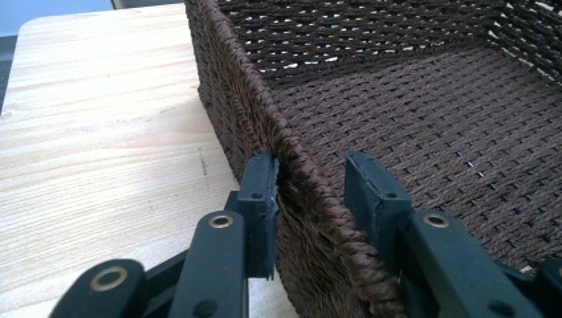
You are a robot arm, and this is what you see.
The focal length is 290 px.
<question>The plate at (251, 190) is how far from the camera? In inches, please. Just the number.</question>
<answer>No plate visible</answer>
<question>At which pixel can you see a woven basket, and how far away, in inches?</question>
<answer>(426, 126), 9.8 inches</answer>
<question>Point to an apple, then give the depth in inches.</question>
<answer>Apple not found</answer>
